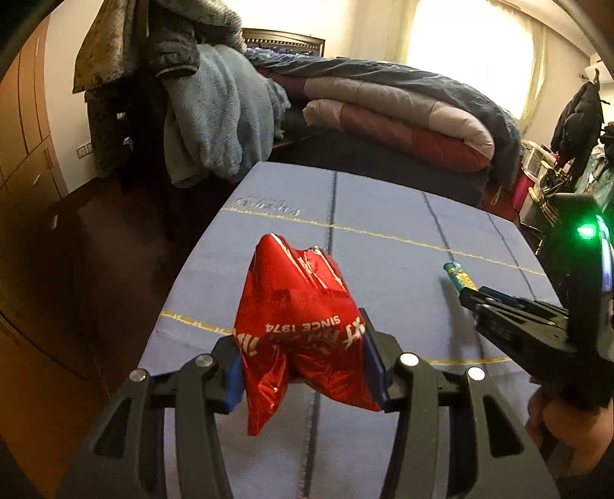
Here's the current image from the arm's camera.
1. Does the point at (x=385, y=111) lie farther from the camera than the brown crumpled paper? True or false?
No brown crumpled paper in view.
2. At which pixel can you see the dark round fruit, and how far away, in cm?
Can't see any dark round fruit.
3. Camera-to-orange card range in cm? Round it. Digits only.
Not in view.
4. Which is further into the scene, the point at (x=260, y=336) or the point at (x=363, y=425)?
point at (x=363, y=425)
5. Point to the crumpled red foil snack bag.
(x=299, y=307)
